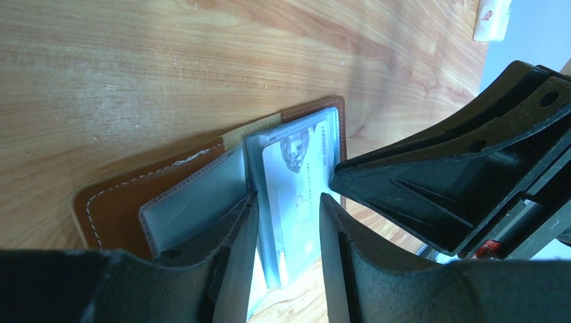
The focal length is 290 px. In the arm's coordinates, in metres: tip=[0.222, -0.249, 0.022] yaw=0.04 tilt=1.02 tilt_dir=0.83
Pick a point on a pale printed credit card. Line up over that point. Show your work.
Pale printed credit card: at (298, 157)
Going straight down, the gripper lands at: (283, 196)
Gap right in the image: about 0.012 m
Gap up in the image: about 0.020 m
Image right, in the arm's axes = (cos(yaw), sin(yaw)) = (cos(0.04), sin(0.04)) = (0.999, 0.040)
Image up, in the arm's axes = (-sin(yaw), cos(yaw)) = (-0.040, 0.999)
Move = gap right * image right + gap up * image up = 0.012 * (0.999, 0.040) + 0.020 * (-0.040, 0.999) = (0.011, 0.020) m
Goal = tip + move = (0.222, -0.249) + (0.011, 0.020) = (0.233, -0.229) m
Distance to move = sqrt(0.011^2 + 0.020^2) = 0.023 m
Already lined up (within 0.02 m)? 0.023 >= 0.02, so no
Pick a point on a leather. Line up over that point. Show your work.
Leather: at (108, 202)
Going straight down, the gripper lands at: (283, 196)
Gap right in the image: about -0.075 m
Gap up in the image: about 0.016 m (as if seen from straight overhead; perspective puts the point's pixel below the landing spot)
Image right, in the arm's axes = (cos(yaw), sin(yaw)) = (cos(0.04), sin(0.04)) = (0.999, 0.040)
Image up, in the arm's axes = (-sin(yaw), cos(yaw)) = (-0.040, 0.999)
Move = gap right * image right + gap up * image up = -0.075 * (0.999, 0.040) + 0.016 * (-0.040, 0.999) = (-0.076, 0.013) m
Goal = tip + move = (0.222, -0.249) + (-0.076, 0.013) = (0.146, -0.236) m
Distance to move = sqrt((-0.076)^2 + 0.013^2) = 0.077 m
Already lined up (within 0.02 m)? 0.077 >= 0.02, so no
